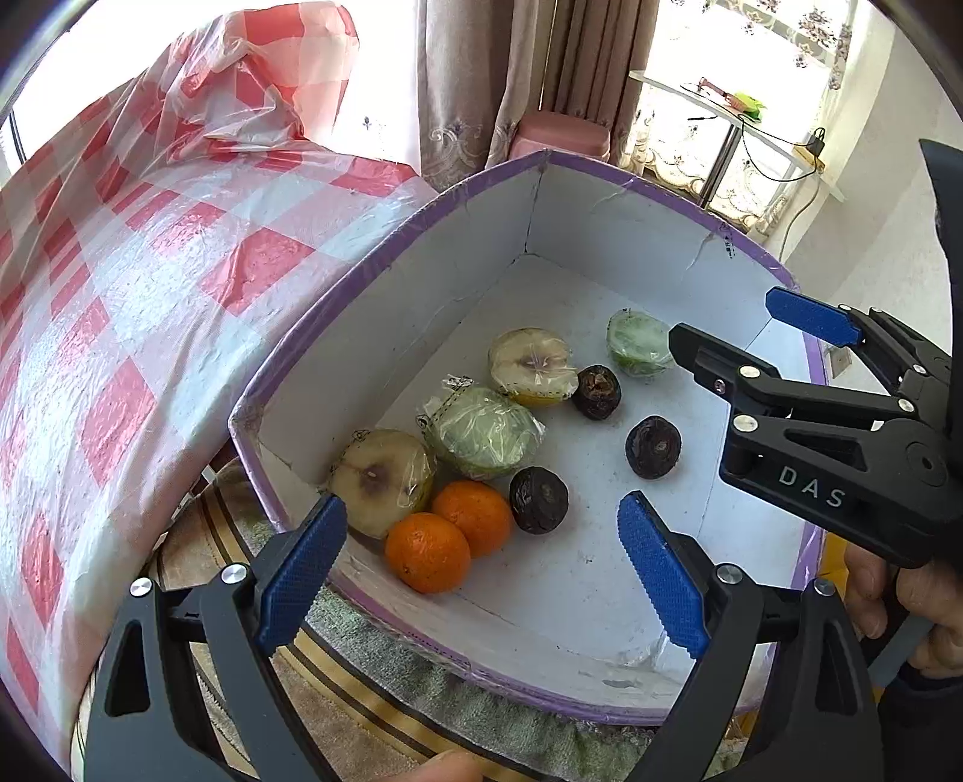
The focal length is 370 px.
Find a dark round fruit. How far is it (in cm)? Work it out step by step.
Pixel: (538, 499)
Edges: (538, 467), (538, 535)
Span in pixels = 535 − 467 = 68 px
Actual span ≈ 4.0 cm
Distance from the camera = focal length × actual span / span in pixels = 370 × 4.0 / 68 = 21.8 cm
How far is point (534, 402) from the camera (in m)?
0.234
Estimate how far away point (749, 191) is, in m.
1.121
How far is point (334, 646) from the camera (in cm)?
9.7
